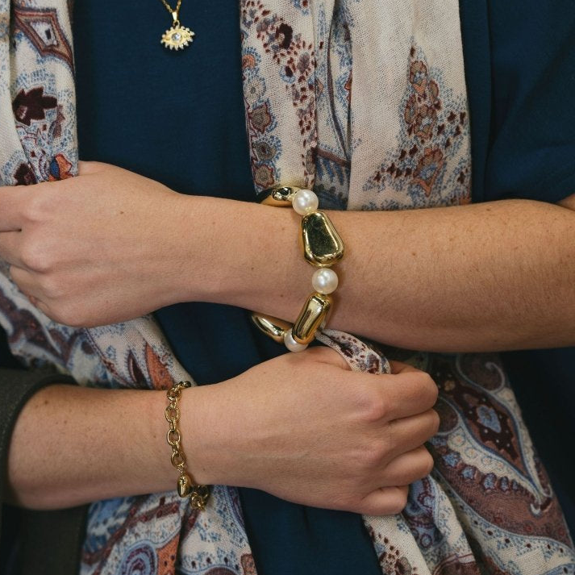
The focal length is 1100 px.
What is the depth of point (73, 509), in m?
0.618
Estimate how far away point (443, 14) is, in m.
0.530
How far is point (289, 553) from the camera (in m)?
0.561
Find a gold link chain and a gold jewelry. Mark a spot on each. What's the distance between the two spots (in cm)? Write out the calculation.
Gold link chain: pixel (178, 453), depth ≈ 55.0 cm
Gold jewelry: pixel (317, 256), depth ≈ 51.5 cm
Difference across the image ≈ 11.7 cm
Depth difference = 55.0 − 51.5 = 3.5 cm
Total distance = √(difference across the image² + depth difference²) = √(11.7² + 3.5²) = 12.2 cm
